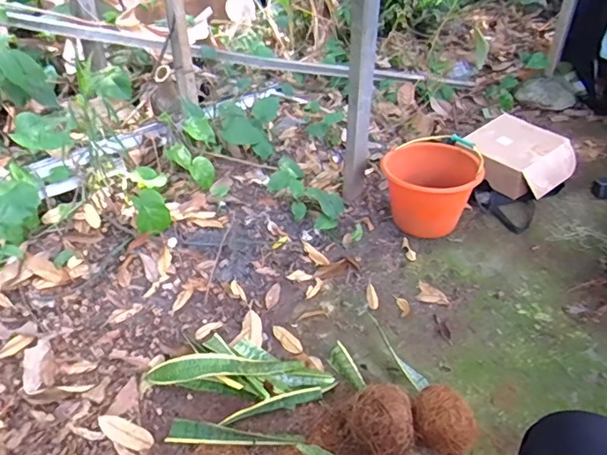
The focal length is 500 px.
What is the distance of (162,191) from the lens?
1457 mm

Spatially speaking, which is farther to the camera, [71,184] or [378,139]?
[378,139]

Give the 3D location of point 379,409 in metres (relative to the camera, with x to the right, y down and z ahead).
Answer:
(0.132, 0.313, 0.851)

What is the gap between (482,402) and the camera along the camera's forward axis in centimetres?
95.5

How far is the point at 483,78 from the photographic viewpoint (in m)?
2.134

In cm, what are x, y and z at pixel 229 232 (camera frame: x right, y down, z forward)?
(-19.4, 1.3, 131.8)

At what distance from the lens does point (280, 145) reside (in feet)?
5.469

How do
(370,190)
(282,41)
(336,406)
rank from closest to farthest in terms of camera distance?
(336,406), (370,190), (282,41)

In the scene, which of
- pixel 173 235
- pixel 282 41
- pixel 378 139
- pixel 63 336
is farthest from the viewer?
pixel 282 41

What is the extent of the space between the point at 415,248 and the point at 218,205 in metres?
0.561

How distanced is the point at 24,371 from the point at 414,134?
1367 mm

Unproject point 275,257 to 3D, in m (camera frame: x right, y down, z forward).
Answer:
(-0.072, 0.080, 1.313)

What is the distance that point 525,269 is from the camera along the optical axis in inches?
48.58

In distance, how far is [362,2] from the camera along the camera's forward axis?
1146mm

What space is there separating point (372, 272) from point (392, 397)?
0.435 m

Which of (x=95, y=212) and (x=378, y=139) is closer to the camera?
(x=95, y=212)

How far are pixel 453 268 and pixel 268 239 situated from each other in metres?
0.492

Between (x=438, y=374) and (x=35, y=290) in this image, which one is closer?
(x=438, y=374)

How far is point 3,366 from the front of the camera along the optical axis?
104.1 cm

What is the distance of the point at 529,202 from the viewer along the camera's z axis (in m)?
1.430

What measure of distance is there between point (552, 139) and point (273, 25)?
1320 millimetres

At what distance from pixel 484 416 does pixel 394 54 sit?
1557 millimetres

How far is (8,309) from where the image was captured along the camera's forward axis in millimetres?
1137
